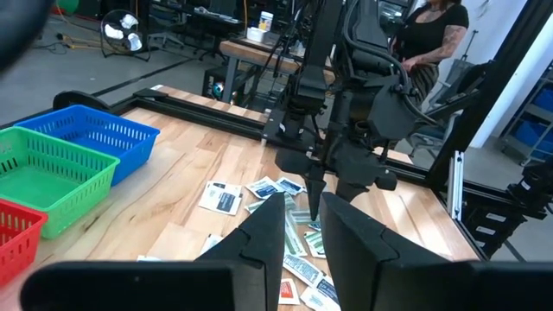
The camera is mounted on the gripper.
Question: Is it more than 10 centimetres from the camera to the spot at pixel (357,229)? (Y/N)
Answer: N

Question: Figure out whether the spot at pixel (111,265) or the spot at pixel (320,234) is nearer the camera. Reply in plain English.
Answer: Should be the spot at pixel (111,265).

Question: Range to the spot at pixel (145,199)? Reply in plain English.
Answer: About 39.5 centimetres from the camera.

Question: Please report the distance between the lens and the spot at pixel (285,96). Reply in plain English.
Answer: 63.1 centimetres.

